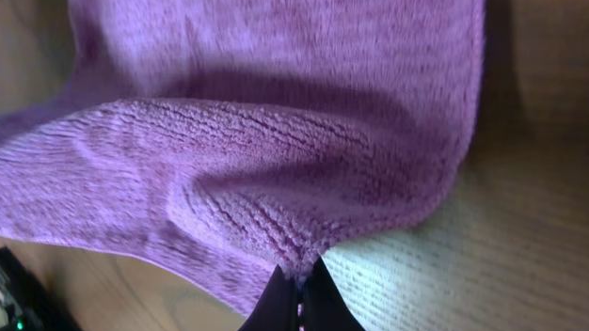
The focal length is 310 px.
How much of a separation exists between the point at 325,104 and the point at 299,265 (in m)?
0.078

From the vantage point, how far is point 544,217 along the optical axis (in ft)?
0.343

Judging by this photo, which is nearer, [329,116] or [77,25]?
[329,116]

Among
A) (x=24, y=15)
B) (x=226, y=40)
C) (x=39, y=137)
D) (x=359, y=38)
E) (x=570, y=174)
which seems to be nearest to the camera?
(x=570, y=174)

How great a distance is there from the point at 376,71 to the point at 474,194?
61 millimetres

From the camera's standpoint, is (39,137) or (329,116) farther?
(39,137)

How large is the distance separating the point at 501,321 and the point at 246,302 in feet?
0.423

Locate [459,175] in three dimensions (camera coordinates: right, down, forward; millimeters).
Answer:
(64, 4, 117)

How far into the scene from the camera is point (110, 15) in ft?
0.693

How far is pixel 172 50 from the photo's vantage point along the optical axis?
0.183m

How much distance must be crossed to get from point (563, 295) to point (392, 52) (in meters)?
0.106

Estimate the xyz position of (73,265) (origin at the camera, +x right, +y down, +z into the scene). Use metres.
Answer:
(-0.259, 0.118, 0.355)

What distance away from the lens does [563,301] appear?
0.105 meters

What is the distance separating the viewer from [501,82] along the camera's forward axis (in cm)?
10.5

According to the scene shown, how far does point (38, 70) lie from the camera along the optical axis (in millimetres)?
322

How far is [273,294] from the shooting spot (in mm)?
67

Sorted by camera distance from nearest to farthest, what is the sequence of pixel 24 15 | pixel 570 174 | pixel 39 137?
pixel 570 174, pixel 39 137, pixel 24 15

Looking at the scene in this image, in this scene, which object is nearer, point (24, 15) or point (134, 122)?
point (134, 122)

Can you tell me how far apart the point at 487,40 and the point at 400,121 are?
0.040m

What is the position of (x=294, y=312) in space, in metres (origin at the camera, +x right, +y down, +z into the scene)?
(0.000, 0.031, 0.065)

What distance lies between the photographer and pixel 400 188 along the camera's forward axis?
124mm

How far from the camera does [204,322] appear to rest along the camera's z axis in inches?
8.89

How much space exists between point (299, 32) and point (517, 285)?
5.29 inches
